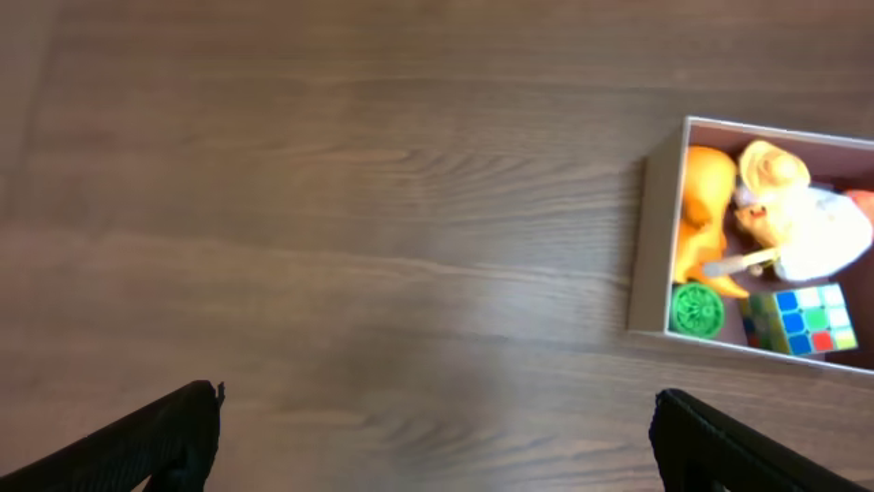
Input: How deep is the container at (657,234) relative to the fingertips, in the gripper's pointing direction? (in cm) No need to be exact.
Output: ~30 cm
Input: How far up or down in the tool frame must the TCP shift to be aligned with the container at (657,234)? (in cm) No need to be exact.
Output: 10 cm down
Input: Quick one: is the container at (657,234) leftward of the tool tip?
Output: No
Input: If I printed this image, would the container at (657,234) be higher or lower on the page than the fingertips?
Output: Higher
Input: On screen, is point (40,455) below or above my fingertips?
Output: Below
